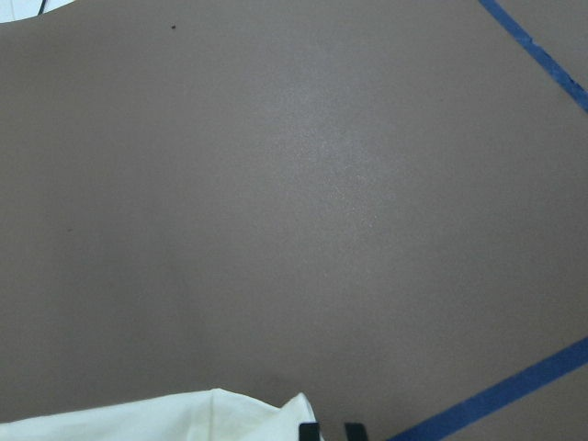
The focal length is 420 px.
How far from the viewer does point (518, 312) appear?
216 mm

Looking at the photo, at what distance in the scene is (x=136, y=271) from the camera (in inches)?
9.86

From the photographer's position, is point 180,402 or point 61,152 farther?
point 61,152

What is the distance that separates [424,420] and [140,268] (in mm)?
174

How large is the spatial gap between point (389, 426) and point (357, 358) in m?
0.034

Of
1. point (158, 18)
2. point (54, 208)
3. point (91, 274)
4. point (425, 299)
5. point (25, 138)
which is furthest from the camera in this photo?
point (158, 18)

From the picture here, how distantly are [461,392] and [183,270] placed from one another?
0.161 metres

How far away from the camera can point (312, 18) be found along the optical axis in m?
0.320

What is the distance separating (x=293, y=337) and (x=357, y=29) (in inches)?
8.80

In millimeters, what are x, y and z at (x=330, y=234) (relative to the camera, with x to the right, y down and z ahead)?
(20, 9, 246)

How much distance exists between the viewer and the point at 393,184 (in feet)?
0.837

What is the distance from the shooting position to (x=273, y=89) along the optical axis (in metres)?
0.296

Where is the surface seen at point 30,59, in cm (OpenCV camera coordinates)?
(-21.1, -12.7, 33.7)

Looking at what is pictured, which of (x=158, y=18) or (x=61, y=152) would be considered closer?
(x=61, y=152)

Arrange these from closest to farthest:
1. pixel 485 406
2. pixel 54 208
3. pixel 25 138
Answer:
pixel 485 406, pixel 54 208, pixel 25 138

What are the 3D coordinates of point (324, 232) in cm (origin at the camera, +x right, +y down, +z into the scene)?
(1.7, 0.8, 24.7)

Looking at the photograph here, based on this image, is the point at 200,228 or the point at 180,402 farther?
the point at 200,228

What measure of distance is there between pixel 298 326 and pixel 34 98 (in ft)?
0.864

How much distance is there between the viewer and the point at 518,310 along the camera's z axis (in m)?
0.217

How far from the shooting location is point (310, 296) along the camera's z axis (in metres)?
0.232

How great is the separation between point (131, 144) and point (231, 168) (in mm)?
75

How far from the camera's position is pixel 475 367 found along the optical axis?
0.683 feet

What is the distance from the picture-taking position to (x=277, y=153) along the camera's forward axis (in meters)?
0.274
